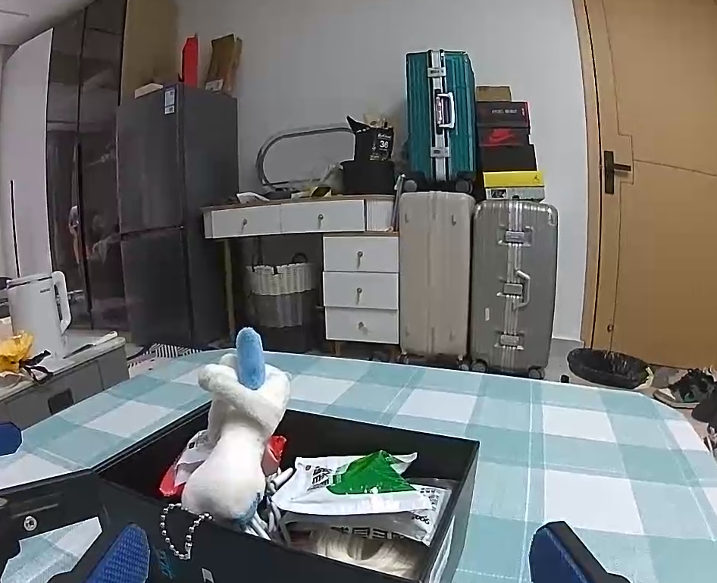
The distance from the camera to pixel (x=254, y=30) is 247 cm.
Of pixel (x=61, y=183) and pixel (x=330, y=288), nearest the camera position is pixel (x=330, y=288).
The real-world distance between pixel (x=446, y=5) and pixel (x=393, y=34) is approximately 33 cm.
Of pixel (x=163, y=338) and pixel (x=709, y=446), the shallower in depth is pixel (x=709, y=446).
In this image, the depth of pixel (x=446, y=5) is roughly 212 cm.
Measured from the camera, pixel (x=393, y=34) is 223 cm away.
